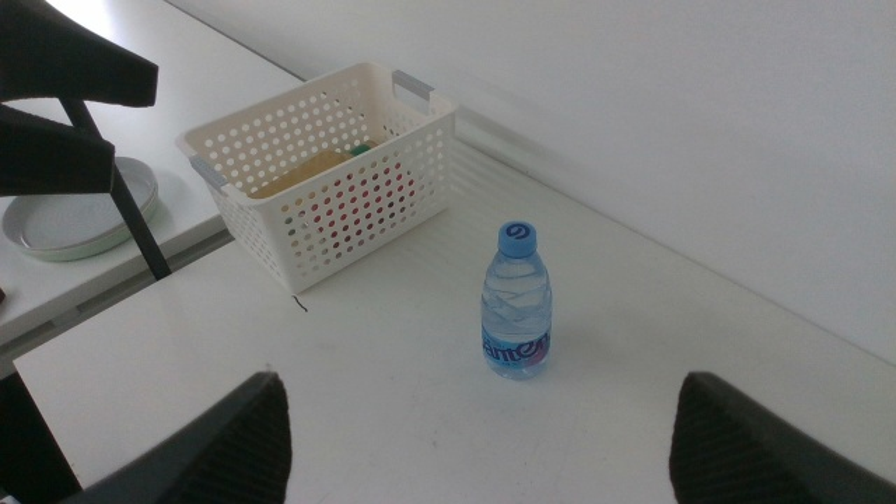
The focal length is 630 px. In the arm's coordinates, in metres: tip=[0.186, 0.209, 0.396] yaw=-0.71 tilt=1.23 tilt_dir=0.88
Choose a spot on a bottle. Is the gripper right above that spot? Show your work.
Bottle: pixel (518, 300)
Spot straight below the gripper: below the picture
Error right in the picture: about 0.040 m
Error up in the picture: about 0.309 m
Picture right, in the arm's axes = (cos(yaw), sin(yaw)) = (cos(-0.71), sin(-0.71)) = (0.758, -0.652)
Picture up, in the arm's axes = (-sin(yaw), cos(yaw)) = (0.652, 0.758)
Move = error right * picture right + error up * picture up = 0.040 * (0.758, -0.652) + 0.309 * (0.652, 0.758) = (0.232, 0.208) m
Target = tip + move = (0.186, 0.209) + (0.232, 0.208) = (0.418, 0.417) m
Distance to move = sqrt(0.232^2 + 0.208^2) = 0.312 m
Lined up (within 0.02 m)? 0.312 >= 0.02, so no
